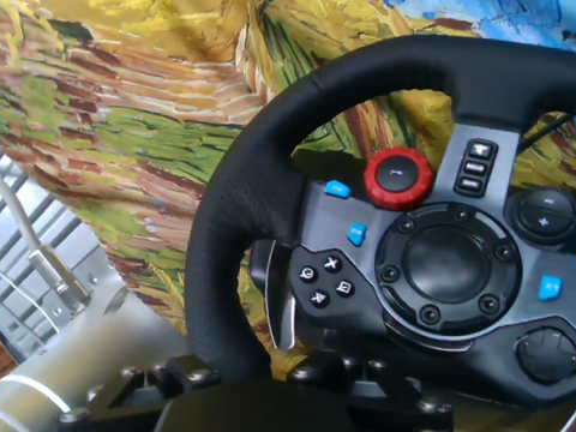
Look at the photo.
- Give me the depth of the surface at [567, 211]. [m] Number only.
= 0.266
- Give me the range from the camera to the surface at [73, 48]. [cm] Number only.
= 52.4
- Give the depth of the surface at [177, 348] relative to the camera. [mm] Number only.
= 606
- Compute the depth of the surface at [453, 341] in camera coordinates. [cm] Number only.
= 26.4
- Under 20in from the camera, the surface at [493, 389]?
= Yes
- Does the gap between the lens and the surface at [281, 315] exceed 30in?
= No
